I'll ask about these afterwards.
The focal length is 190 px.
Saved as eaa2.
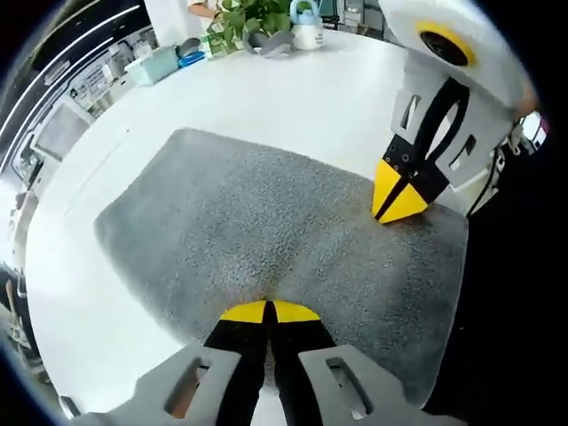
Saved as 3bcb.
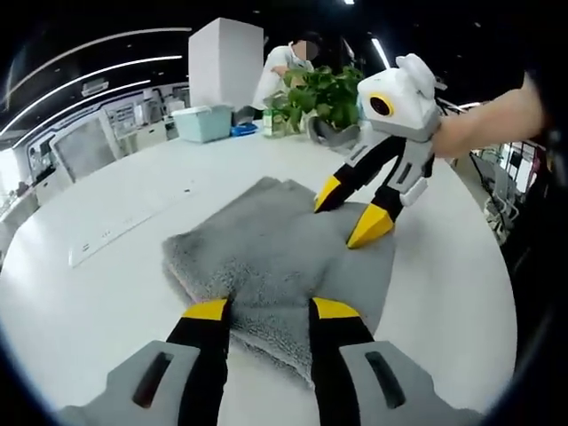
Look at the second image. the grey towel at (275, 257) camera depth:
14.4 cm.
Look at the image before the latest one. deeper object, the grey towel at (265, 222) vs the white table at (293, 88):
The white table.
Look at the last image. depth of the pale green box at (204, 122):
54.7 cm.
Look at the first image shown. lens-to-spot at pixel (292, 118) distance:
21.7 cm.
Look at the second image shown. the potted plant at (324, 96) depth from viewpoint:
48.9 cm.
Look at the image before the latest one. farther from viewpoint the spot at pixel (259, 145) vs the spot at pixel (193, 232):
The spot at pixel (259, 145).
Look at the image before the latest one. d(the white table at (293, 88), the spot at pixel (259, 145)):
16.8 cm.
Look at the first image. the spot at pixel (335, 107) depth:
22.5 cm.
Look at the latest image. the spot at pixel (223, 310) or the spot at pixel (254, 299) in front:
The spot at pixel (223, 310).
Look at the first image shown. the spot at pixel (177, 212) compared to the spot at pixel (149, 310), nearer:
The spot at pixel (149, 310).
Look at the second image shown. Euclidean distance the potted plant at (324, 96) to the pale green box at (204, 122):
40.2 cm.
